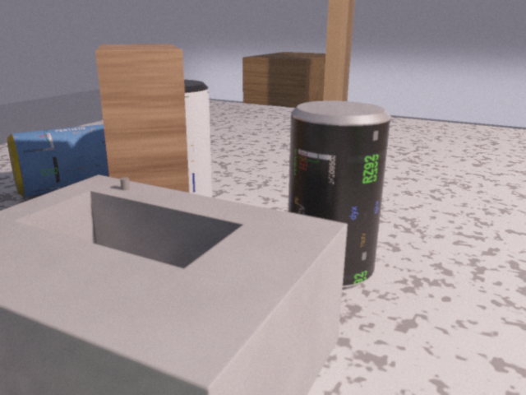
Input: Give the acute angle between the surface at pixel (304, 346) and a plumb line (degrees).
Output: Around 0°.
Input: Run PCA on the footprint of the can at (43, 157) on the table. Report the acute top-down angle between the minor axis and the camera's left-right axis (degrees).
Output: Around 58°.
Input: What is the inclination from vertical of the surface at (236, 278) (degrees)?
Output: Around 90°.
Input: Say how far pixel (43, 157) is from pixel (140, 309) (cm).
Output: Around 35.1 cm.
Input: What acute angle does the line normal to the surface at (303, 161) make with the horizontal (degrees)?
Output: Around 0°.
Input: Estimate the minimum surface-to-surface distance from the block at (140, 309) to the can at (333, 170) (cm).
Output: Around 4.6 cm.
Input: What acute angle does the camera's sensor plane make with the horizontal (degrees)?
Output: Around 69°.
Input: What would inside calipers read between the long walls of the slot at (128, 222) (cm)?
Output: Around 5.4 cm.
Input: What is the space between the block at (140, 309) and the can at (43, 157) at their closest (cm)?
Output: Around 17.4 cm.
